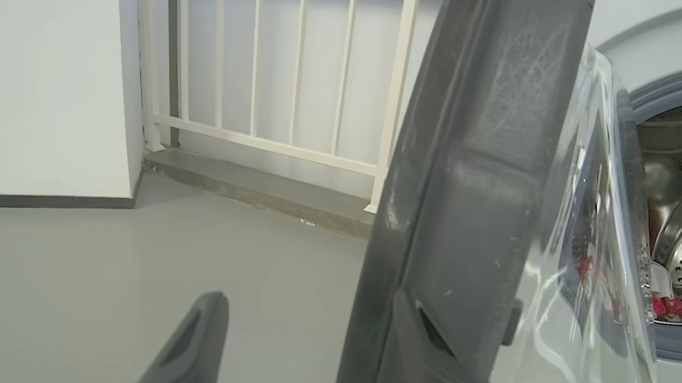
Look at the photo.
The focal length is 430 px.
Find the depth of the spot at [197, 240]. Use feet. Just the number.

4.1

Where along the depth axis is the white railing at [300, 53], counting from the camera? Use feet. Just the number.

4.5

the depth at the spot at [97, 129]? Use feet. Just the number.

4.1

